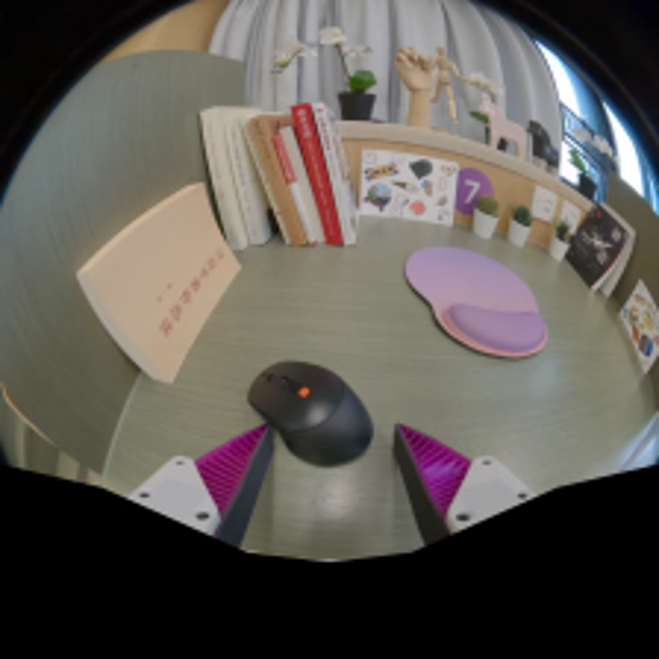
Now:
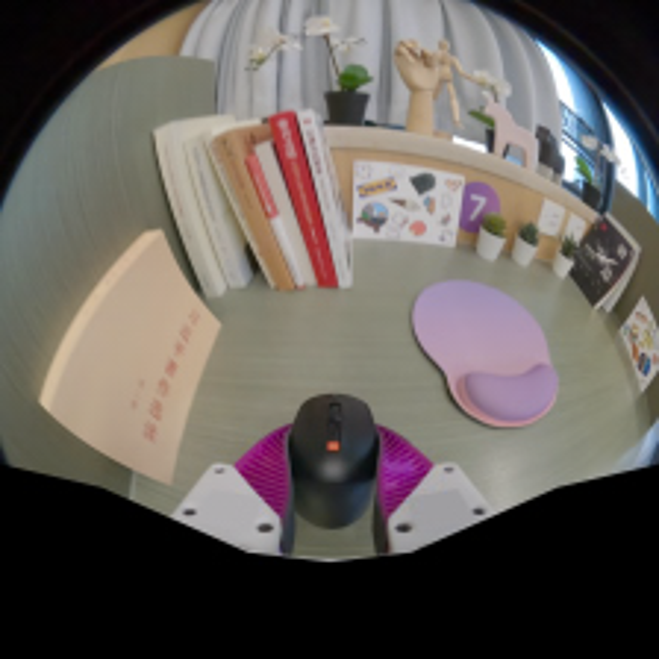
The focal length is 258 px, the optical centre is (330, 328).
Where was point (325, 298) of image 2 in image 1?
[332, 254]
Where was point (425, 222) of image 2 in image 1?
[424, 202]
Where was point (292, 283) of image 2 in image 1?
[304, 239]
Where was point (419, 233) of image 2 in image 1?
[419, 213]
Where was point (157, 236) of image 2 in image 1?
[197, 187]
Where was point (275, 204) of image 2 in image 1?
[293, 172]
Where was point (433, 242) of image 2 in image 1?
[432, 221]
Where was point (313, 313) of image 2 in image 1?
[320, 261]
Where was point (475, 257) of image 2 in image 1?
[471, 235]
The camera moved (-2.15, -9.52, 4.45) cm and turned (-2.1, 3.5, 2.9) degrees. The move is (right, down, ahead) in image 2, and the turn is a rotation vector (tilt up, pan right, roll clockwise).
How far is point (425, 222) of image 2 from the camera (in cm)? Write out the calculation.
Same point in image 1: (424, 202)
Lens distortion: too large to triangulate
Depth by eye ~ 44.0 cm
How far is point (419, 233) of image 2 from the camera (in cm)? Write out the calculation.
Same point in image 1: (419, 213)
Lens distortion: too large to triangulate
Depth by eye ~ 45.6 cm
